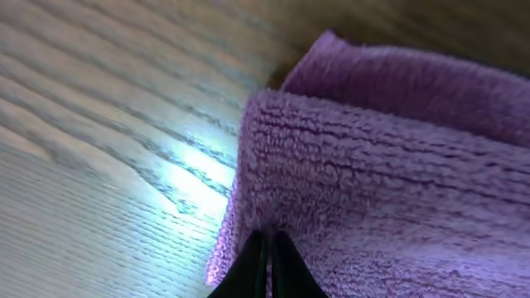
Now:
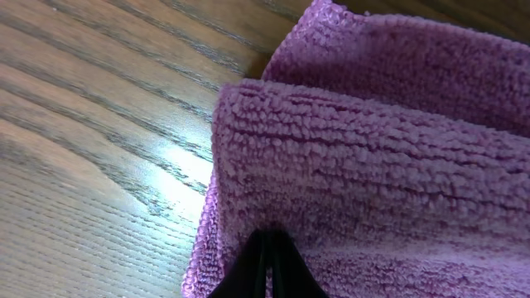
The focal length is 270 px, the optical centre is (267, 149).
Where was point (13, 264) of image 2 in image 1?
[60, 254]
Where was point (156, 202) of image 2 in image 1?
[183, 201]
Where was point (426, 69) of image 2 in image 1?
[416, 89]
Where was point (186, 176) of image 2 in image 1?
[210, 179]
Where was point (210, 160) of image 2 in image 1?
[231, 165]
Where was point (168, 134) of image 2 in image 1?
[196, 143]
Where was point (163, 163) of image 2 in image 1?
[190, 168]
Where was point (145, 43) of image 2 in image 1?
[179, 68]
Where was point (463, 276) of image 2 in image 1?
[453, 269]
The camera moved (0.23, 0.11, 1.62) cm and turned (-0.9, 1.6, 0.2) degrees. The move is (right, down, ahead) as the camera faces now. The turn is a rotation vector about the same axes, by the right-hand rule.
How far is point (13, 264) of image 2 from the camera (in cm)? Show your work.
In image 1: (60, 254)
Lens distortion: small
With the camera's turn undone = (60, 254) rotated by (0.9, -1.6, -0.2) degrees = (49, 252)
Shift in x = 49 - 13 = 36 px
Pixels from centre = 49 - 267 = -218 px
Depth = (focal length × move right - pixels from centre × move ahead) / shift = (270 × 0.23 - (-218) × 1.62) / 36 = (62.1 - (-353.16)) / 36 = 415.26 / 36 = 11.5 cm
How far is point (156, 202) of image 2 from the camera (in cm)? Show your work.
In image 1: (183, 201)
Lens distortion: small
With the camera's turn undone = (183, 201) rotated by (0.9, -1.6, -0.2) degrees = (175, 197)
Shift in x = 175 - 156 = 19 px
Pixels from centre = 175 - 267 = -92 px
Depth = (focal length × move right - pixels from centre × move ahead) / shift = (270 × 0.23 - (-92) × 1.62) / 19 = (62.1 - (-149.04)) / 19 = 211.14 / 19 = 11.1 cm
